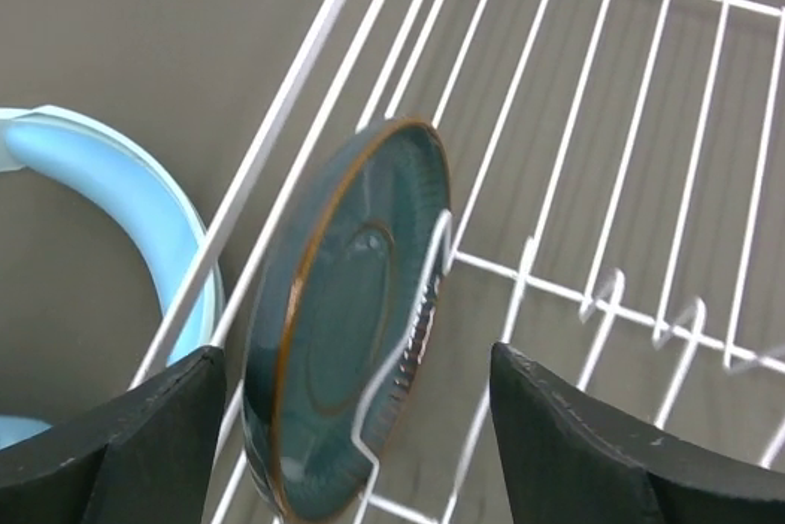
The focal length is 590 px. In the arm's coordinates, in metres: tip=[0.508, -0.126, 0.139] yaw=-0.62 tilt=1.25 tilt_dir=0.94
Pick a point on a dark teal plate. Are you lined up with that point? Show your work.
Dark teal plate: pixel (338, 299)
Where the gripper would land, going straight down: (350, 402)
Offset right in the image ≈ -0.005 m
Offset up in the image ≈ 0.027 m
Image right, in the arm's axes = (cos(yaw), sin(yaw)) = (cos(-0.62), sin(-0.62)) = (0.814, -0.581)
Image up, in the arm's axes = (-sin(yaw), cos(yaw)) = (0.581, 0.814)
Move = offset right × image right + offset up × image up = -0.005 × (0.814, -0.581) + 0.027 × (0.581, 0.814) = (0.012, 0.025) m
Goal = tip + move = (0.508, -0.126) + (0.012, 0.025) = (0.520, -0.101) m
Length of the move = √(0.012² + 0.025²) = 0.028 m
Lined up (within 0.02 m)? 0.028 ≥ 0.02, so no
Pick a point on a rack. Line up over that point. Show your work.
Rack: pixel (742, 324)
Where the gripper would land, going straight down: (350, 402)
Offset right in the image ≈ 0.180 m
Offset up in the image ≈ 0.044 m
Image right, in the arm's axes = (cos(yaw), sin(yaw)) = (cos(-0.62), sin(-0.62)) = (0.814, -0.581)
Image up, in the arm's axes = (-sin(yaw), cos(yaw)) = (0.581, 0.814)
Move = offset right × image right + offset up × image up = 0.180 × (0.814, -0.581) + 0.044 × (0.581, 0.814) = (0.172, -0.069) m
Goal = tip + move = (0.508, -0.126) + (0.172, -0.069) = (0.680, -0.195) m
Length of the move = √(0.172² + (-0.069)²) = 0.185 m
Lined up before moving (within 0.02 m)? 0.185 ≥ 0.02, so no
